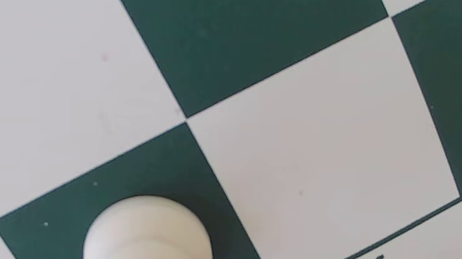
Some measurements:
the white square at pixel [318, 195] span across: 0.036 metres
